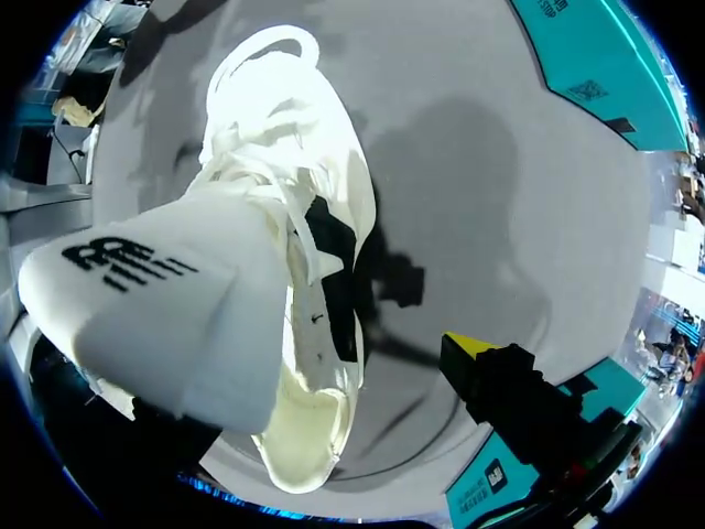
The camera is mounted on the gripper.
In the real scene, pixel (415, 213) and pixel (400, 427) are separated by 24.5 centimetres, point to point.
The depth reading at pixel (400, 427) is 22.2 centimetres.
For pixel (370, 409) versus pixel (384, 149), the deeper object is pixel (370, 409).
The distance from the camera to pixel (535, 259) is 17.8 centimetres.
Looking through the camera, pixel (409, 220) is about 17.4 centimetres away.
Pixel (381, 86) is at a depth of 15.2 centimetres.
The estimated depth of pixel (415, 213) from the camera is 17.3 centimetres.
